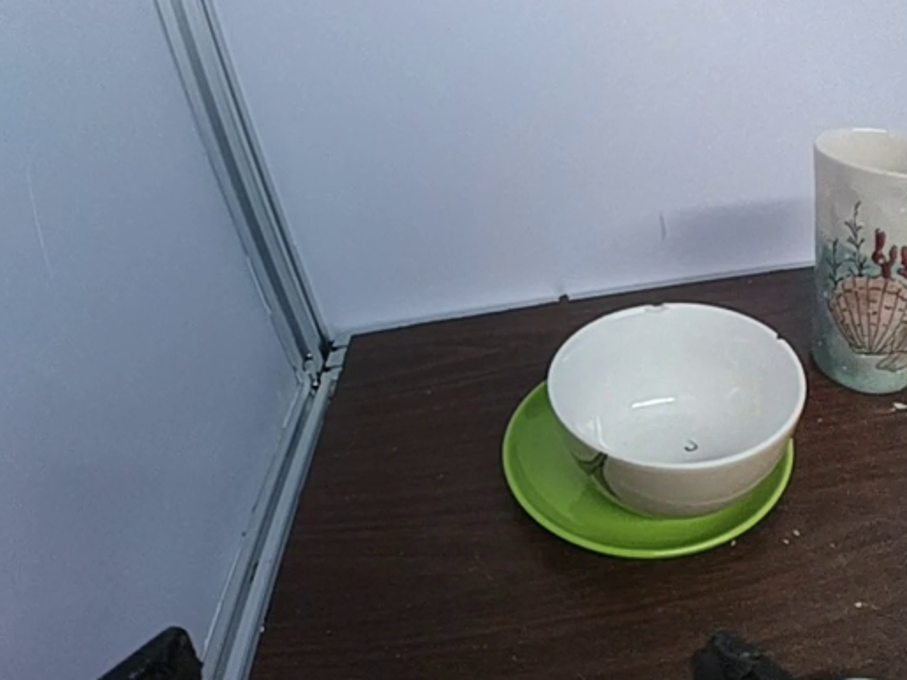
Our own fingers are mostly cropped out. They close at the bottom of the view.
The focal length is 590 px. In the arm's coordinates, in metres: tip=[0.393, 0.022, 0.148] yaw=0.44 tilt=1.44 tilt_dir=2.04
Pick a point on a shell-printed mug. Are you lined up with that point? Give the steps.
Shell-printed mug: pixel (893, 192)
Going straight down, the gripper lands: below the image
Gap right in the image ≈ 0.220 m
Gap up in the image ≈ 0.179 m
Image right, in the arm's axes = (cos(yaw), sin(yaw)) = (cos(0.44), sin(0.44)) = (0.905, 0.426)
Image up, in the arm's axes = (-sin(yaw), cos(yaw)) = (-0.426, 0.905)
Move = gap right · image right + gap up · image up = 0.220 · (0.905, 0.426) + 0.179 · (-0.426, 0.905) = (0.123, 0.256) m
Goal = tip + move = (0.393, 0.022) + (0.123, 0.256) = (0.516, 0.278) m
Length of the move = √(0.123² + 0.256²) = 0.284 m
Lined up (within 0.02 m)? 0.284 ≥ 0.02, so no
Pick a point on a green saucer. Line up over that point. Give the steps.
Green saucer: pixel (564, 501)
Going straight down, the gripper lands: below the image
Gap right in the image ≈ 0.032 m
Gap up in the image ≈ 0.151 m
Image right, in the arm's axes = (cos(yaw), sin(yaw)) = (cos(0.44), sin(0.44)) = (0.905, 0.426)
Image up, in the arm's axes = (-sin(yaw), cos(yaw)) = (-0.426, 0.905)
Move = gap right · image right + gap up · image up = 0.032 · (0.905, 0.426) + 0.151 · (-0.426, 0.905) = (-0.035, 0.150) m
Goal = tip + move = (0.393, 0.022) + (-0.035, 0.150) = (0.358, 0.172) m
Length of the move = √((-0.035)² + 0.150²) = 0.154 m
Already lined up (within 0.02 m)? 0.154 ≥ 0.02, so no
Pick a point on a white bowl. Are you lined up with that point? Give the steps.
White bowl: pixel (682, 395)
Going straight down, the gripper lands: below the image
Gap right in the image ≈ 0.105 m
Gap up in the image ≈ 0.190 m
Image right, in the arm's axes = (cos(yaw), sin(yaw)) = (cos(0.44), sin(0.44)) = (0.905, 0.426)
Image up, in the arm's axes = (-sin(yaw), cos(yaw)) = (-0.426, 0.905)
Move = gap right · image right + gap up · image up = 0.105 · (0.905, 0.426) + 0.190 · (-0.426, 0.905) = (0.014, 0.217) m
Goal = tip + move = (0.393, 0.022) + (0.014, 0.217) = (0.407, 0.239) m
Length of the move = √(0.014² + 0.217²) = 0.217 m
Lined up (within 0.02 m)? 0.217 ≥ 0.02, so no
